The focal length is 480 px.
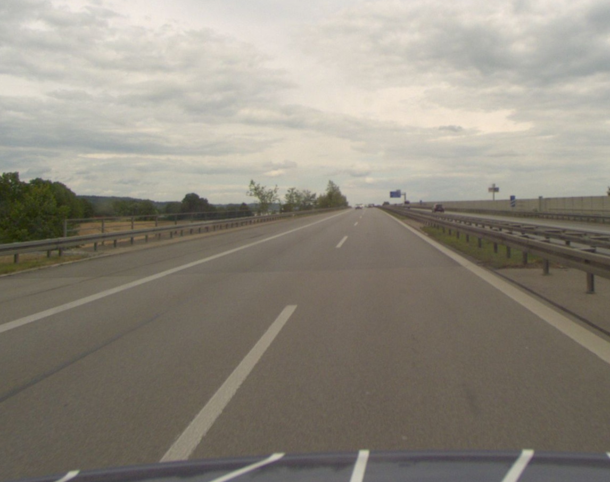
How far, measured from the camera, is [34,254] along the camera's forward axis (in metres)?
14.6

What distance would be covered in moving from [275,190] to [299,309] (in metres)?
60.9

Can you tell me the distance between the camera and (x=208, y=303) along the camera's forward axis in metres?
8.72

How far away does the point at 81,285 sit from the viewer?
11616 mm

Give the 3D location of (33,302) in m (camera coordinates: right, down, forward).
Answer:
(-4.89, 1.10, 9.77)

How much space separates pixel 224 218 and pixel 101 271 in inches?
881

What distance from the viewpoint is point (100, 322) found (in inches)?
306

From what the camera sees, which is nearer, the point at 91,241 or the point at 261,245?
the point at 91,241

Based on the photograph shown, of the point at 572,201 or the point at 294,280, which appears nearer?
the point at 294,280

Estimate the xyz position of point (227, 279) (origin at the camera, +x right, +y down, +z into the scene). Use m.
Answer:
(-1.66, 0.85, 11.45)

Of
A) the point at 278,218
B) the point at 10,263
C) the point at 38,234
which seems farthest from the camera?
the point at 278,218

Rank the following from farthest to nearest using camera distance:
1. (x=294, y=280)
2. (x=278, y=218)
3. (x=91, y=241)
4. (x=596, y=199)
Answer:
(x=278, y=218), (x=596, y=199), (x=91, y=241), (x=294, y=280)

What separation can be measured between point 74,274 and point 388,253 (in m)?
8.97

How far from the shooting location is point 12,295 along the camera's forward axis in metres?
10.8

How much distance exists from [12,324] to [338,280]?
5.66 m

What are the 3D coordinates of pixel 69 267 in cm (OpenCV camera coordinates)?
(-676, 70, 1536)

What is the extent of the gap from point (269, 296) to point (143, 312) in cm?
206

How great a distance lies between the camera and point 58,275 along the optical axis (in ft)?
45.2

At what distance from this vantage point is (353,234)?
83.4 ft

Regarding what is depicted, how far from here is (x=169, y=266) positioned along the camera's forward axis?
14.8 m

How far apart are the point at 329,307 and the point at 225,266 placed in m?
6.59

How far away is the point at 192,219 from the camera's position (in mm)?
30036

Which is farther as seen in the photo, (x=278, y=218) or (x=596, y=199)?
(x=278, y=218)
